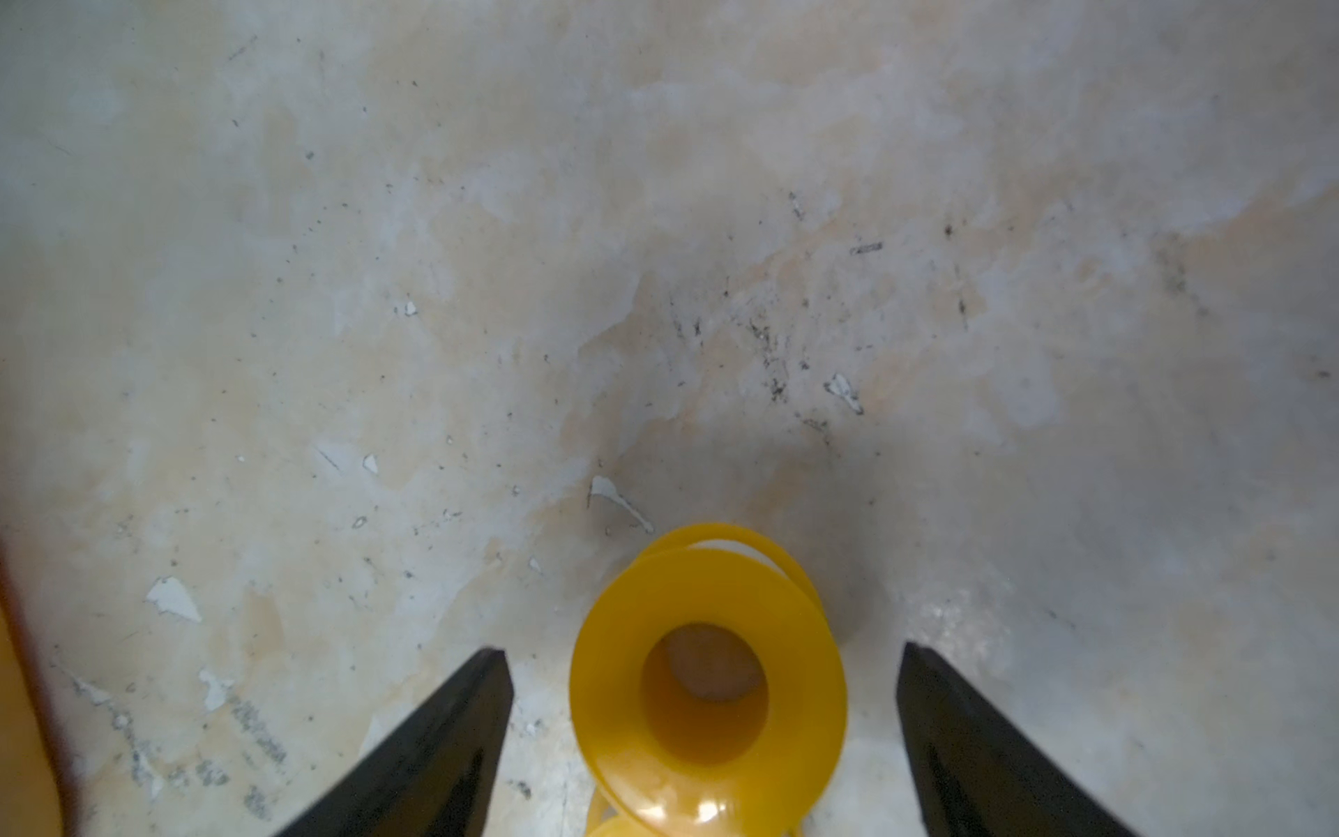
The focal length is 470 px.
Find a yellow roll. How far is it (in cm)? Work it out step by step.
Position in the image: (699, 765)
Edge pixels: (570, 680), (844, 680)
Apparent size = 844 - 570 = 274 px
Actual size: about 5.5 cm
Depth = focal length * actual size / apparent size = 470 * 5.5 / 274 = 9.4 cm
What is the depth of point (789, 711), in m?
0.091
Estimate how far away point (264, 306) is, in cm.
14.3
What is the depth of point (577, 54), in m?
0.131
